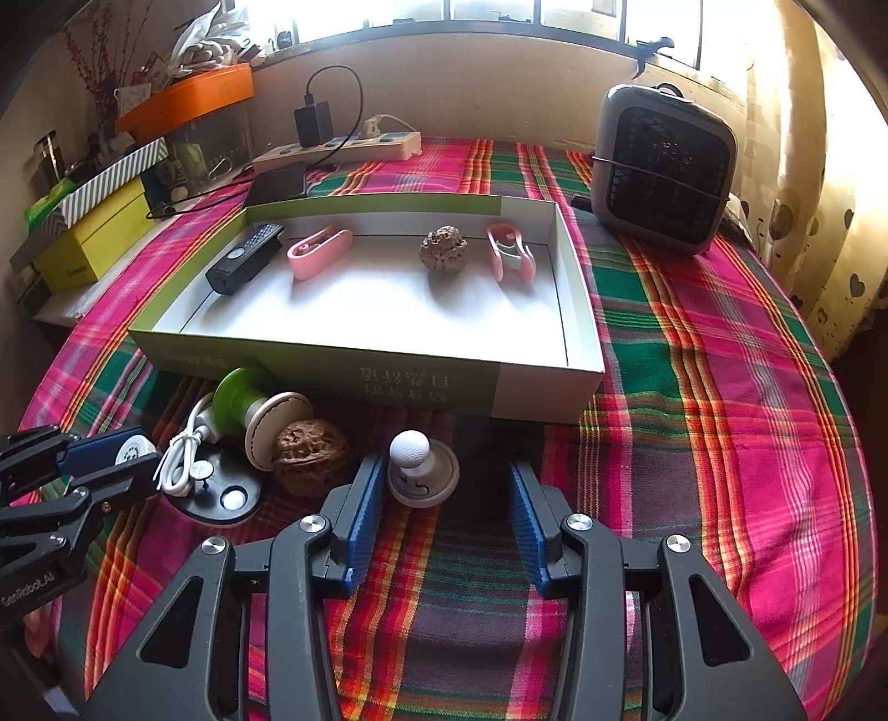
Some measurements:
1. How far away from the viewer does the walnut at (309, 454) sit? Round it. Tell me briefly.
Depth: 0.11 m.
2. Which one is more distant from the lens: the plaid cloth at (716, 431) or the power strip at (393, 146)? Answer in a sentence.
The power strip is deeper.
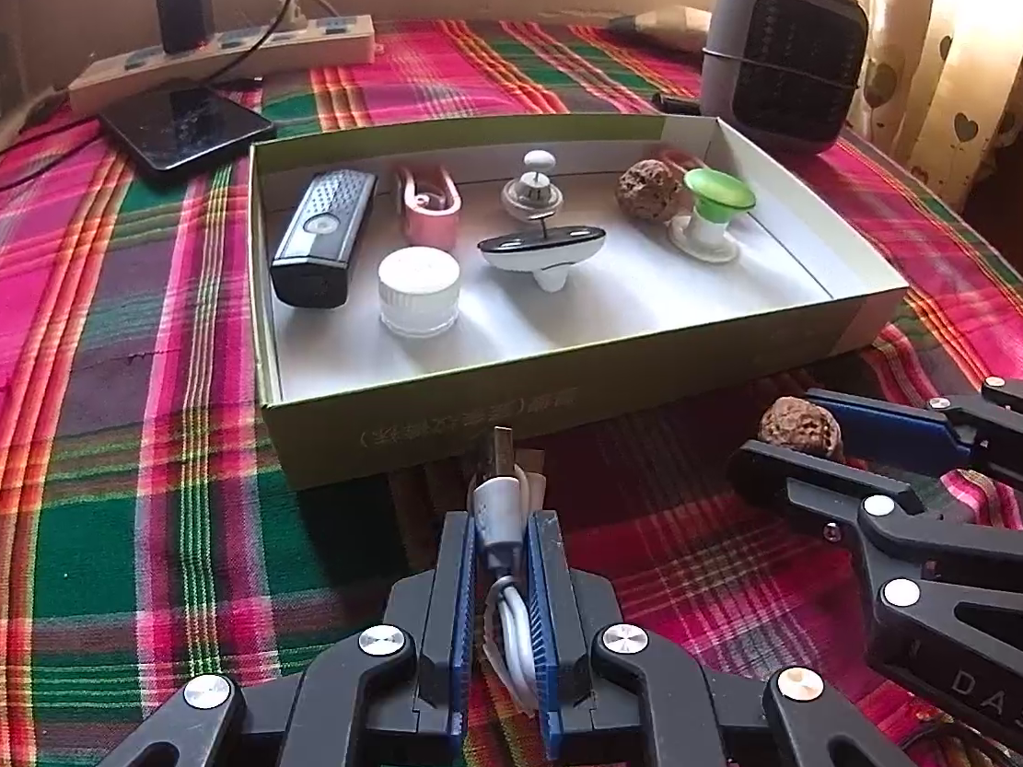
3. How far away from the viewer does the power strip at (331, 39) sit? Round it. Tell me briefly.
Depth: 0.36 m.
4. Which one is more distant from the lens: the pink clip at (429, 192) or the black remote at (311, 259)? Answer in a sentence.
The pink clip is deeper.
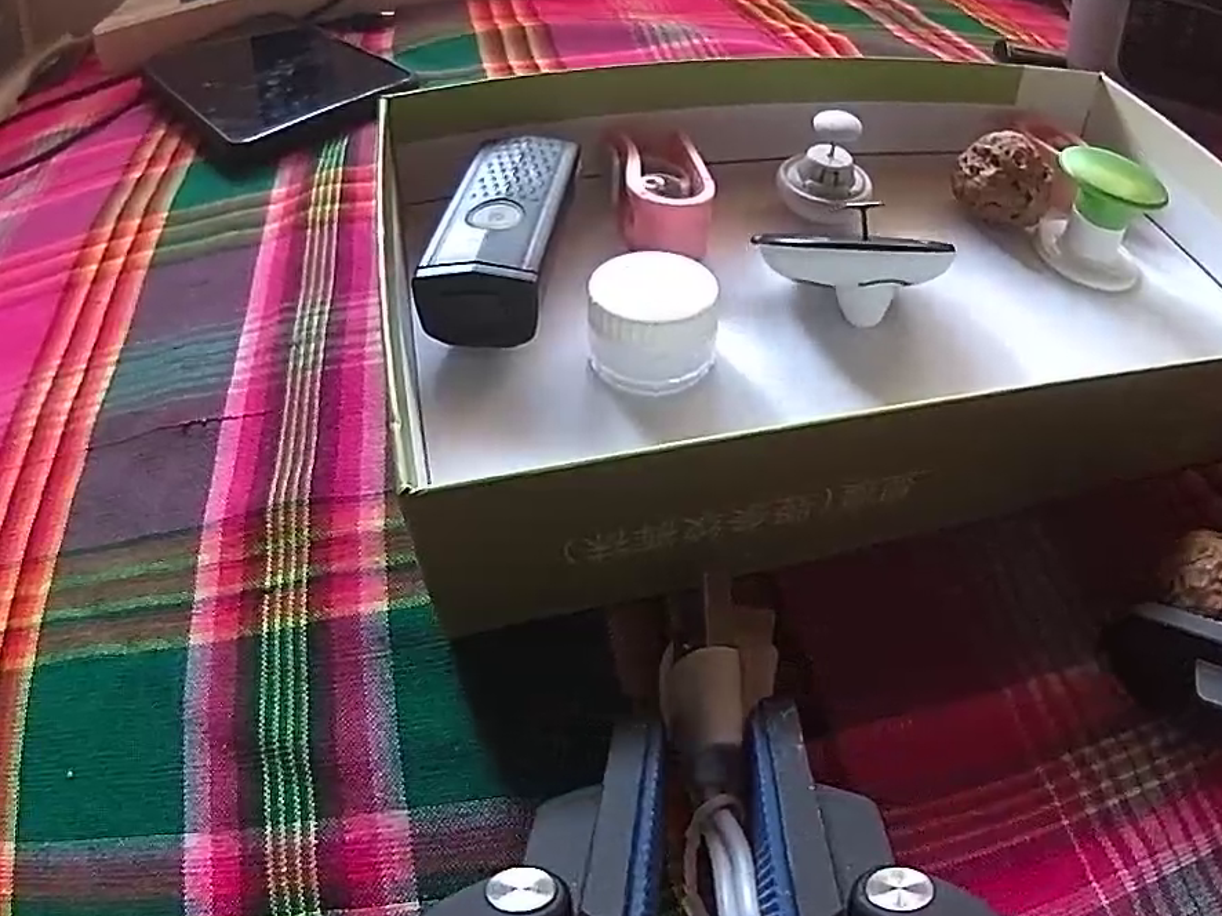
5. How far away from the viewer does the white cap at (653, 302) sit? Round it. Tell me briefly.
Depth: 0.16 m.
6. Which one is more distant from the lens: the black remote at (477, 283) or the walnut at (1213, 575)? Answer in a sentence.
The black remote is deeper.
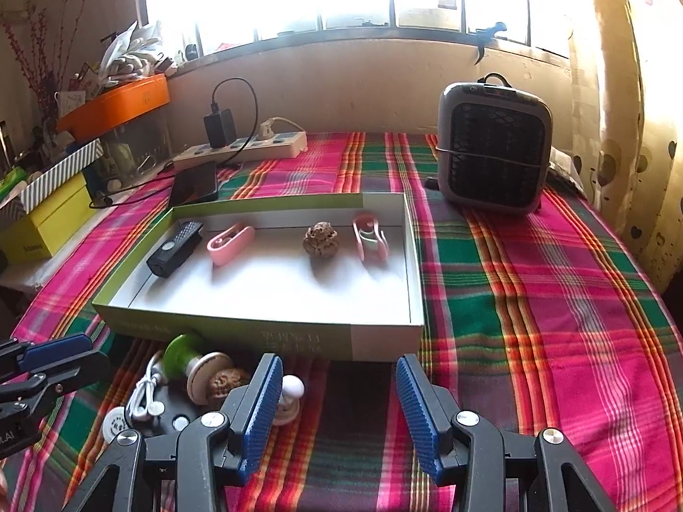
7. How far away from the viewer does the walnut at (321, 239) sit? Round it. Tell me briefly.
Depth: 0.23 m.
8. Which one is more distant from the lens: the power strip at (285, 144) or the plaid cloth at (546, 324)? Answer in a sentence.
The power strip is deeper.
